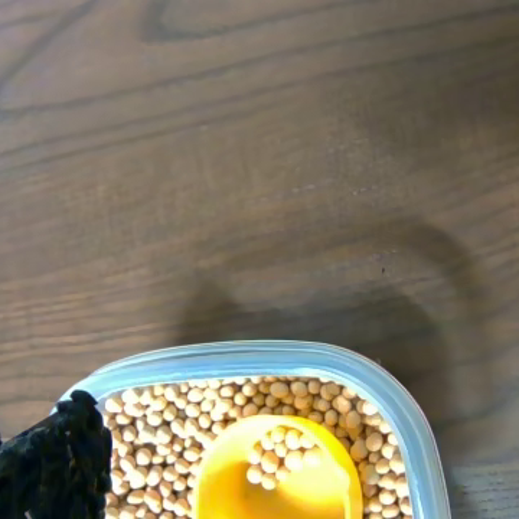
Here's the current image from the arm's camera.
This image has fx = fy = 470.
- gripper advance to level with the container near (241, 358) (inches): 3
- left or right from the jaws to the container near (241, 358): left
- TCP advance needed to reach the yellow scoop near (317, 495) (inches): 2
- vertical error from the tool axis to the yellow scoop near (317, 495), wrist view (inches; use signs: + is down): 4
